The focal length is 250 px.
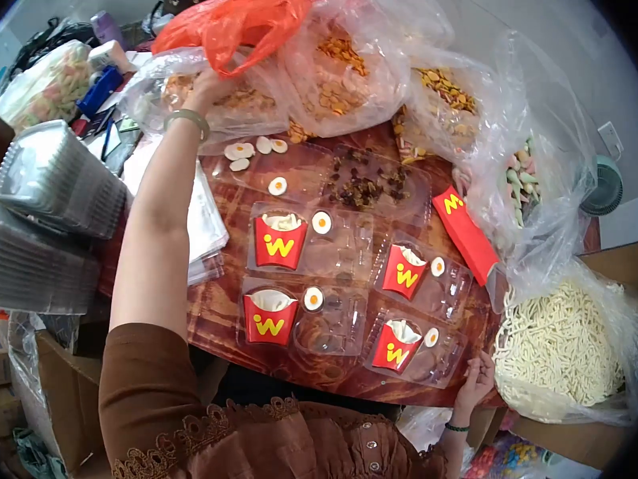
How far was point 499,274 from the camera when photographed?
0.433 metres

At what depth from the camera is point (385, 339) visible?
36.3cm

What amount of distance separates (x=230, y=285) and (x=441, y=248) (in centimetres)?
39.0

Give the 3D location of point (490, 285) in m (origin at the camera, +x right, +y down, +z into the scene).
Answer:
(0.376, 0.098, 0.432)

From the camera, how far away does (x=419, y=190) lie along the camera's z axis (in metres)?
0.447

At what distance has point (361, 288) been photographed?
39.4cm

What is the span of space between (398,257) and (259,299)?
231 millimetres

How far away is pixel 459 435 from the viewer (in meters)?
0.296

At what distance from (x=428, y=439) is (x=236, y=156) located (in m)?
1.014

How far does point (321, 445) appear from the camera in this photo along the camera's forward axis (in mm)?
173

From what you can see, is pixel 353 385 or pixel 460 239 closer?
pixel 353 385

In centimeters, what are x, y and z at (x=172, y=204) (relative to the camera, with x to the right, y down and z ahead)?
(-15.6, -3.8, 22.7)

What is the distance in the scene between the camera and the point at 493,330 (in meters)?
0.420

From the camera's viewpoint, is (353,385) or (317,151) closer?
(353,385)

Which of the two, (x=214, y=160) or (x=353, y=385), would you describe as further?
(x=214, y=160)

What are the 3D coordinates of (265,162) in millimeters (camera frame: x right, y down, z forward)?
(-95, -141, 423)

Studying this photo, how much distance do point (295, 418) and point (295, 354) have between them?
0.610ft

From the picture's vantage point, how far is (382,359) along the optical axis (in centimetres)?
36.0

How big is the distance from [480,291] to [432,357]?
18.0 centimetres

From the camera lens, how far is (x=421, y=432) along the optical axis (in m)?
0.578

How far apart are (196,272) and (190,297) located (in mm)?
45
